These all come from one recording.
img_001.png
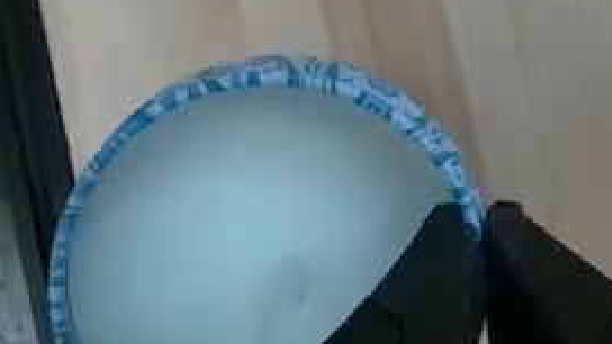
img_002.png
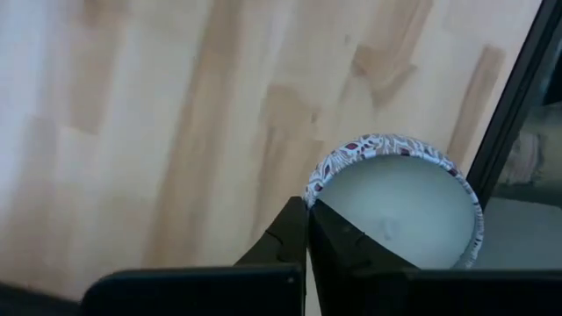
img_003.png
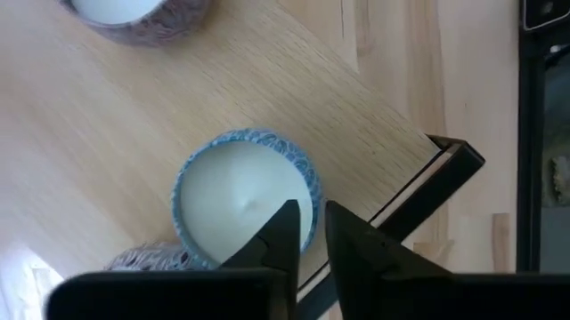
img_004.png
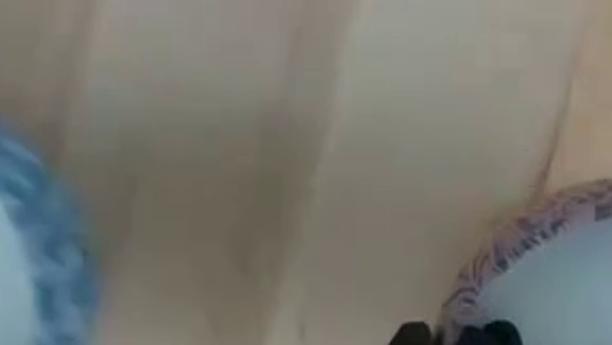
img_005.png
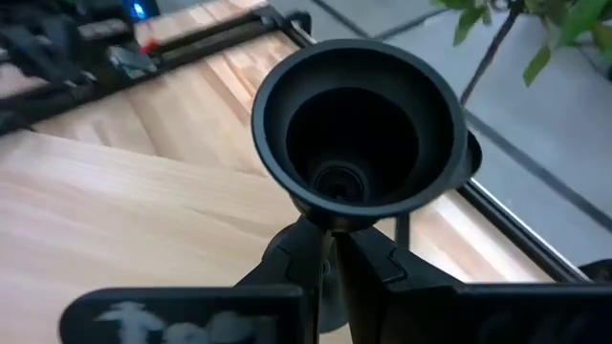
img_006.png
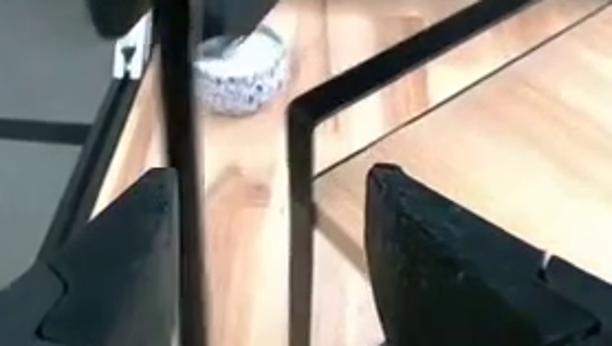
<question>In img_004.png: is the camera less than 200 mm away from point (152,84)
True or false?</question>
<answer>true</answer>
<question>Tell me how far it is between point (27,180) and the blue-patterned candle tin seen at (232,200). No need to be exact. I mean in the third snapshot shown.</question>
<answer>127 mm</answer>
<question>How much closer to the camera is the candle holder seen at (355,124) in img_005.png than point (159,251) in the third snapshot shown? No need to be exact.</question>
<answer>35 mm</answer>
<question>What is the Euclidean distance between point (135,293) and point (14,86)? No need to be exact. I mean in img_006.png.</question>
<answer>1807 mm</answer>
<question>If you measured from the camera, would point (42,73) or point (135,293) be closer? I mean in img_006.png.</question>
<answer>point (135,293)</answer>
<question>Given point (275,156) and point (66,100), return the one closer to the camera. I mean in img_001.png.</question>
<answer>point (275,156)</answer>
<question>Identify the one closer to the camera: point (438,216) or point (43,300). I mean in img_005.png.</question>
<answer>point (43,300)</answer>
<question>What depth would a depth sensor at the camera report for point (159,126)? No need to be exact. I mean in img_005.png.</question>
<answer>535 mm</answer>
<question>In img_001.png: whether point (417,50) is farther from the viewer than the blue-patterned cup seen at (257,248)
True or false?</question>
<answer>true</answer>
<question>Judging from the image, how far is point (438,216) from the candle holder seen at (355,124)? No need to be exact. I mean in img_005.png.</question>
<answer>419 mm</answer>
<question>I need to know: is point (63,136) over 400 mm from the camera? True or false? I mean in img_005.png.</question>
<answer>true</answer>
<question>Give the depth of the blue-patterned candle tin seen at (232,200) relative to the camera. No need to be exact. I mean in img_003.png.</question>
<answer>115 mm</answer>
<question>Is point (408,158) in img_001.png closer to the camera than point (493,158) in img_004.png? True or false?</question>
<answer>true</answer>
